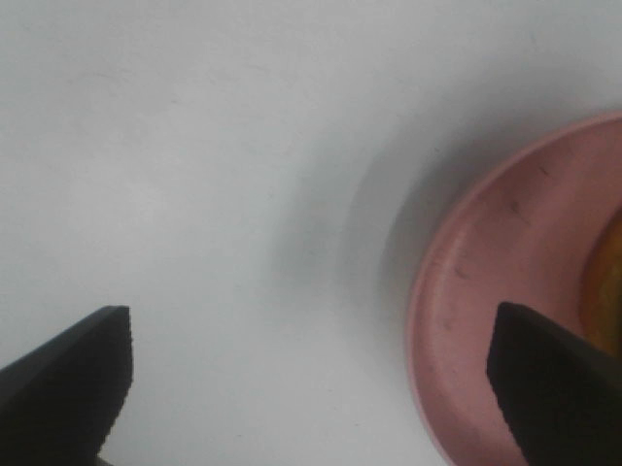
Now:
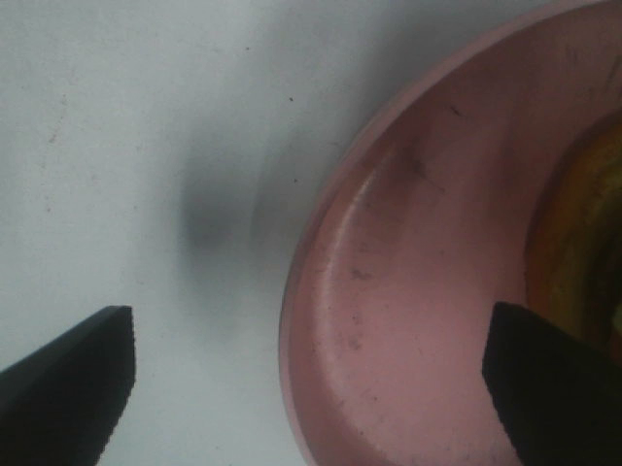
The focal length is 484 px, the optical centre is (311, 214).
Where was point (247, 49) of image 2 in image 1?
[420, 122]
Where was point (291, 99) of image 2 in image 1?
[440, 154]
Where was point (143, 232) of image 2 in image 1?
[337, 221]
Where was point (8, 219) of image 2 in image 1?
[263, 201]
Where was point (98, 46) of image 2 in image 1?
[338, 110]
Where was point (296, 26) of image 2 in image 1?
[451, 113]
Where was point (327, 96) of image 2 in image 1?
[462, 155]
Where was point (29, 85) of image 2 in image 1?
[296, 126]
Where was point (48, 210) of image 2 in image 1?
[286, 199]
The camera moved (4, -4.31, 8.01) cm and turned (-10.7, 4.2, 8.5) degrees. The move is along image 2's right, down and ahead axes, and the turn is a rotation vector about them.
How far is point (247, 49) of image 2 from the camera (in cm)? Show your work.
In image 1: (420, 122)
Lens distortion: small
Without the rotation = (420, 122) rotated by (10.7, -4.2, -8.5) degrees = (366, 12)
Disparity in x = 366 - 247 = 119 px
Pixels from centre = 366 - 311 = 55 px
Depth = (focal length · move right - pixels from centre · move ahead) / disparity = (484 · 4 - 55 · 8.01) / 119 = (1936 - 440.55) / 119 = 1495.45 / 119 = 12.6 cm
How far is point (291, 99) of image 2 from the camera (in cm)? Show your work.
In image 1: (440, 154)
Lens distortion: small
Without the rotation = (440, 154) rotated by (10.7, -4.2, -8.5) degrees = (390, 44)
Disparity in x = 390 - 291 = 99 px
Pixels from centre = 390 - 311 = 79 px
Depth = (focal length · move right - pixels from centre · move ahead) / disparity = (484 · 4 - 79 · 8.01) / 99 = (1936 - 632.79) / 99 = 1303.21 / 99 = 13.2 cm
